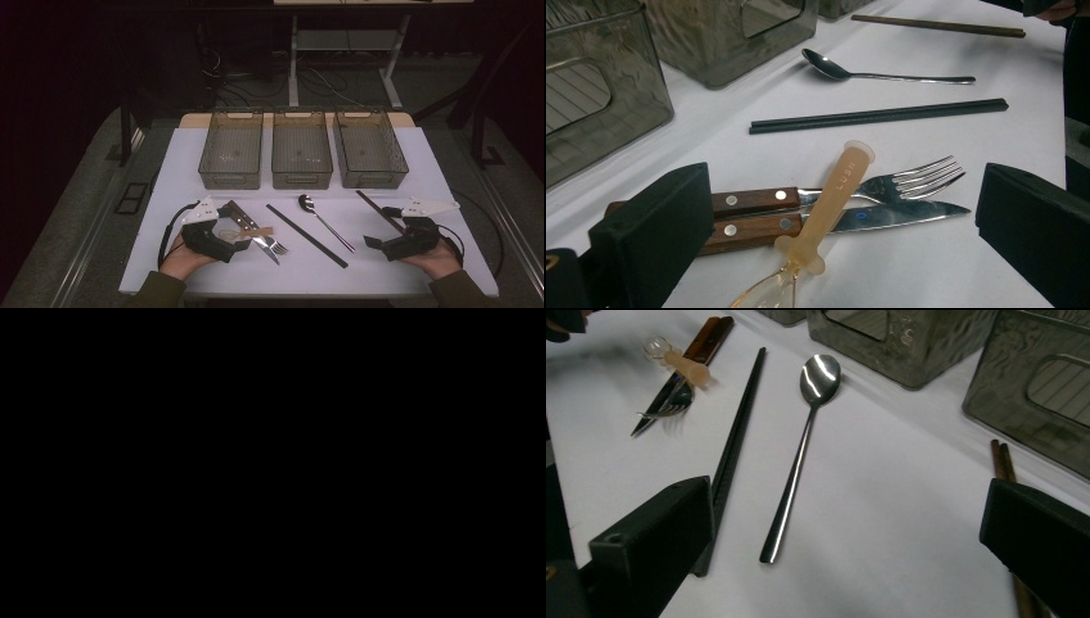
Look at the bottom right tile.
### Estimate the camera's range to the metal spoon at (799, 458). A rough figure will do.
around 20 cm

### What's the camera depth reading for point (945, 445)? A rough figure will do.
around 19 cm

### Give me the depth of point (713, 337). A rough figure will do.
around 32 cm

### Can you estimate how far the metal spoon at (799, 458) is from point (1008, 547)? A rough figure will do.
around 14 cm

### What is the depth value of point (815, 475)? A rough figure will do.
around 19 cm

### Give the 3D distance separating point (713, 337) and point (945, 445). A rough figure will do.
around 28 cm

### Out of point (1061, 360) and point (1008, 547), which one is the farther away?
point (1061, 360)

